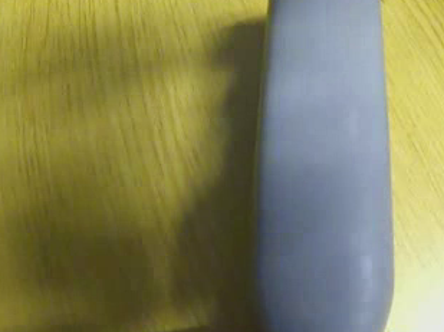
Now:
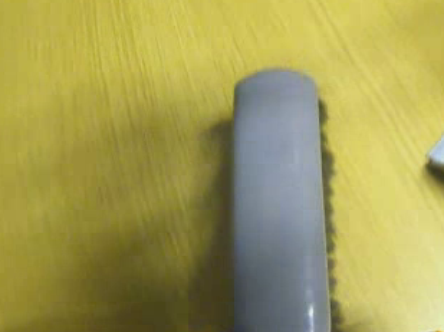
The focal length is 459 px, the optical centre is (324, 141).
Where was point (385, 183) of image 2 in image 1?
[434, 106]
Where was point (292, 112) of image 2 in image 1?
out of view
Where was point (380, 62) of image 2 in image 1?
out of view
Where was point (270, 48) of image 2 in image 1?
out of view
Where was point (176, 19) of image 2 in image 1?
out of view
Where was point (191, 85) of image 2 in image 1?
out of view
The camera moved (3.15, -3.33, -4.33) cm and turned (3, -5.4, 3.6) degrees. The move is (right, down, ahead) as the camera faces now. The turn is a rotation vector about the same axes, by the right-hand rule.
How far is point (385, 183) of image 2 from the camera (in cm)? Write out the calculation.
Match in image 1: (434, 106)
Lens distortion: too large to triangulate
Depth by eye ≈ 22.3 cm
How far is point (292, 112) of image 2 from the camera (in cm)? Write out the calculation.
Match in image 1: out of view, so can't triangulate
Depth by eye ≈ 19.6 cm
